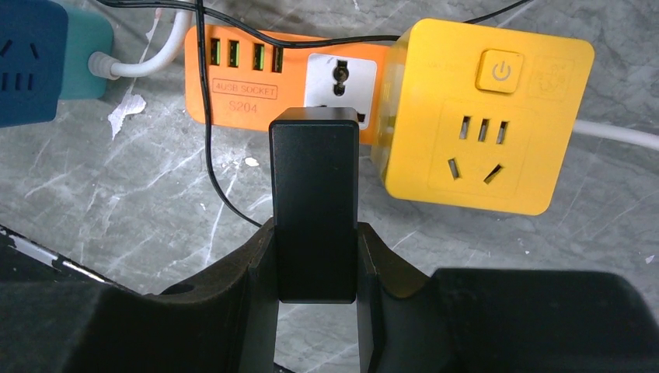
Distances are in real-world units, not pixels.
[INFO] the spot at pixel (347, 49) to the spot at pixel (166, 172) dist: 6 inches.
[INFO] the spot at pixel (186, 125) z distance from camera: 8 inches.
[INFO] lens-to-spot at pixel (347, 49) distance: 6 inches.
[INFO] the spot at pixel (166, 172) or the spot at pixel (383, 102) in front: The spot at pixel (383, 102).
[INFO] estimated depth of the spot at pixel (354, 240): 5 inches.
